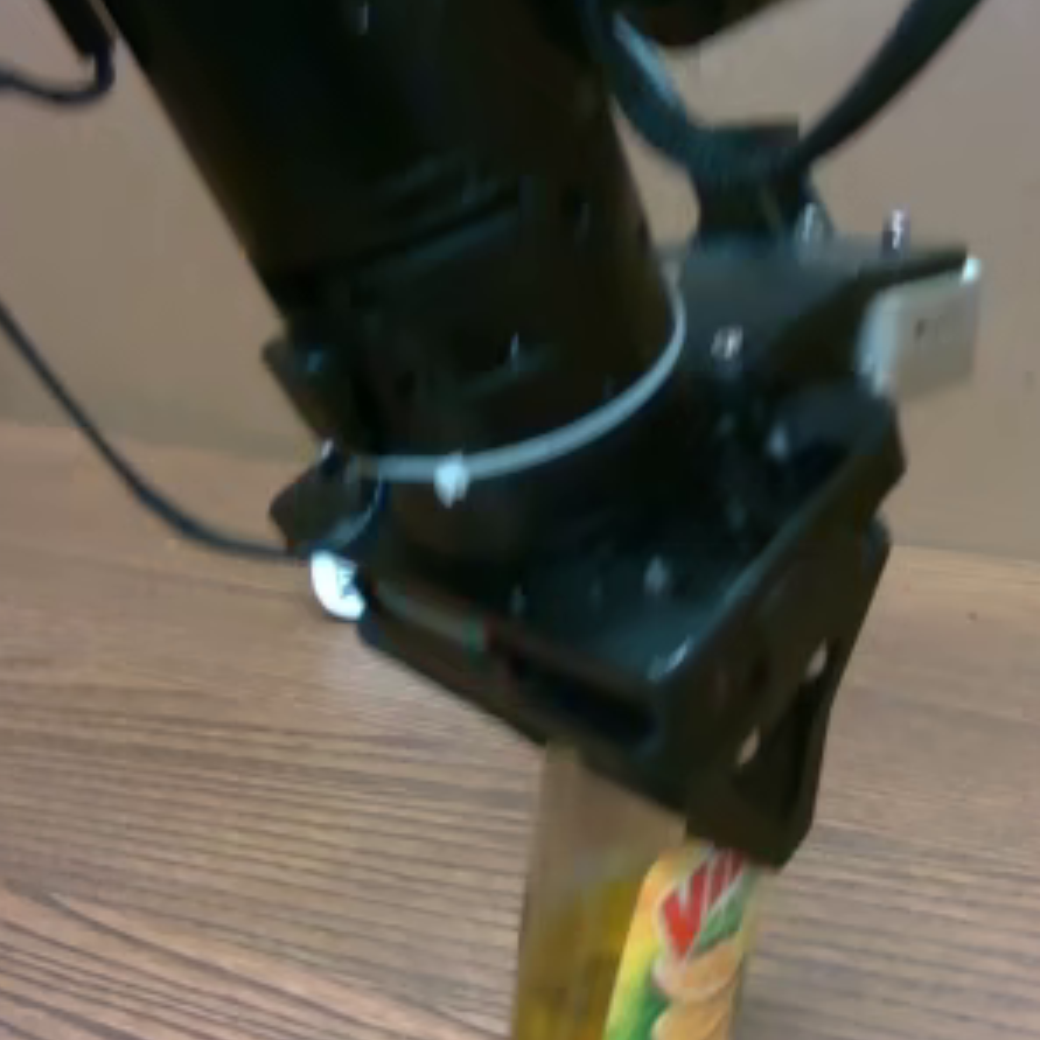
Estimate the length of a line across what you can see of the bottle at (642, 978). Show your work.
Actual size: about 4.8 cm
Edges: (518, 960), (736, 993)
Apparent size = sqrt((736 - 518)^2 + (993 - 960)^2) = 220 px
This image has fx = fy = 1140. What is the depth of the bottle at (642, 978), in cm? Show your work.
Distance = focal length * actual size / apparent size = 1140 * 4.8 / 220 = 24.9 cm
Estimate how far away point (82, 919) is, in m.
0.358
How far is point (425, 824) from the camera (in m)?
0.402
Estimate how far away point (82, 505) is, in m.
0.659
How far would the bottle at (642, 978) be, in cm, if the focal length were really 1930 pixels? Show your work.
Distance = focal length * actual size / apparent size = 1930 * 4.8 / 220 = 42.1 cm
